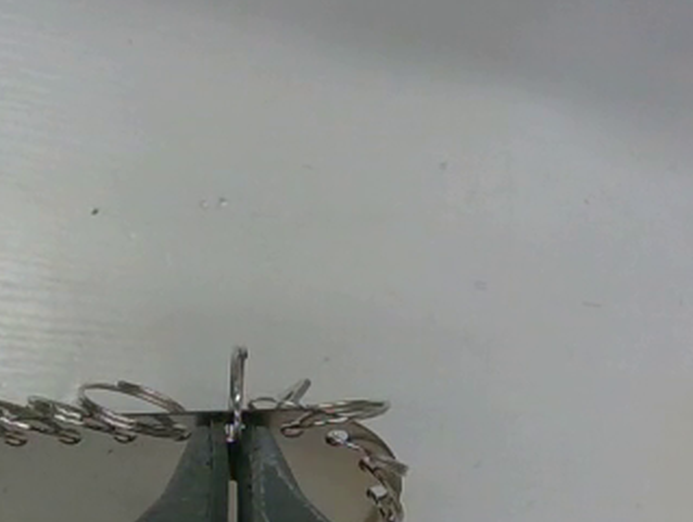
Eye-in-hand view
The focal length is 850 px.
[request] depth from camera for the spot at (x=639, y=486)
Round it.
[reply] approx. 0.28 m
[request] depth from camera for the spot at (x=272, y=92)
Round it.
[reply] approx. 0.28 m
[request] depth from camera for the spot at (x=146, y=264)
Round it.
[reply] approx. 0.24 m
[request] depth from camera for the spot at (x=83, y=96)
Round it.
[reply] approx. 0.25 m
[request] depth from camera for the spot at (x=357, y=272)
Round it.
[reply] approx. 0.27 m
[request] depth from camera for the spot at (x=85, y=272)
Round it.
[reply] approx. 0.23 m
